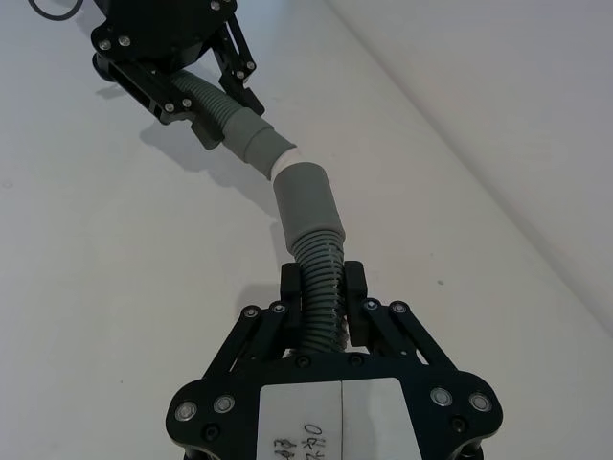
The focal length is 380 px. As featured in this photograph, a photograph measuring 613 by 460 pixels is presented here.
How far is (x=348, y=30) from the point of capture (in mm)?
532

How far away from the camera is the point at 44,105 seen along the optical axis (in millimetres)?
299

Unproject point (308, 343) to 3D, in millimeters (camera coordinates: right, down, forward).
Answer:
(0, 44, 145)

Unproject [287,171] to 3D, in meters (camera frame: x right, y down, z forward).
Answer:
(-0.010, -0.028, 0.180)

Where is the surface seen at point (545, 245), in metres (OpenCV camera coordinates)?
(0.227, 0.015, 0.358)

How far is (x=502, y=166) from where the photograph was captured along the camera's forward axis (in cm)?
41.6

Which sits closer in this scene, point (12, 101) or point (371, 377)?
point (371, 377)

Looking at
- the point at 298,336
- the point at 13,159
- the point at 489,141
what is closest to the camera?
the point at 298,336

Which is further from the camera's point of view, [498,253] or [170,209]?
[498,253]

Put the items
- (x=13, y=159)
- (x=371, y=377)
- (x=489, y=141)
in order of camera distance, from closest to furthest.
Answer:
(x=371, y=377), (x=13, y=159), (x=489, y=141)

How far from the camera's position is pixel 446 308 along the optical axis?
28.1 centimetres

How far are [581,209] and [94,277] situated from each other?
415 millimetres

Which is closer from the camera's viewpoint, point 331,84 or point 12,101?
point 12,101

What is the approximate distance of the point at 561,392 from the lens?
0.26 metres

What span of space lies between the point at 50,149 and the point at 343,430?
0.957ft

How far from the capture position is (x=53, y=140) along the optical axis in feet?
0.92

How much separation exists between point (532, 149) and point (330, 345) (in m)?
0.35

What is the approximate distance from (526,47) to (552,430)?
34.2 centimetres

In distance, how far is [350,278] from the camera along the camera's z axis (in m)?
0.16

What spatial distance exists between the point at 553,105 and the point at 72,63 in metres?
0.45

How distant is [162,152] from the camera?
0.30 m

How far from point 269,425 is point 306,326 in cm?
5.3

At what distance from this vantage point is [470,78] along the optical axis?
1.402 ft
